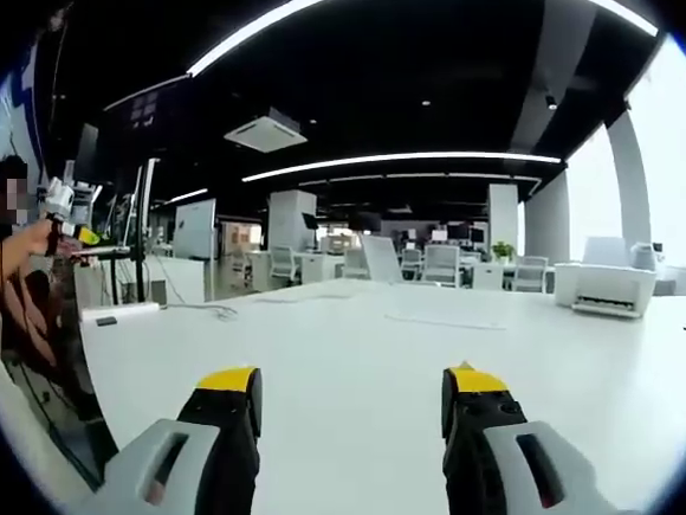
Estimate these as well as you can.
How far away does point column 204, row 249 sit from the point where this was shot?
Answer: approximately 227 cm
For the log: distance between point column 513, row 377 and point column 377, row 275?
Answer: approximately 129 cm
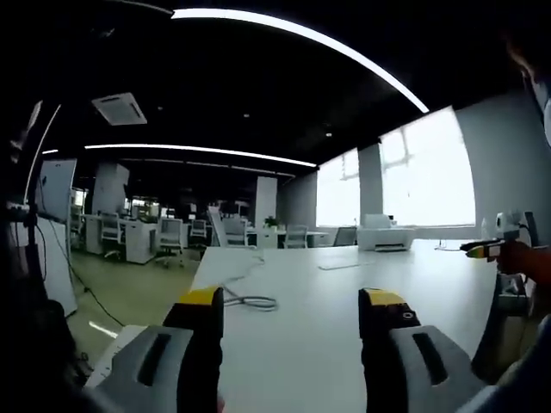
How far away does point column 369, row 200 sit from the point where this was shot?
Answer: approximately 333 cm
For the log: distance between point column 369, row 200 and point column 252, row 266?
Answer: approximately 322 cm
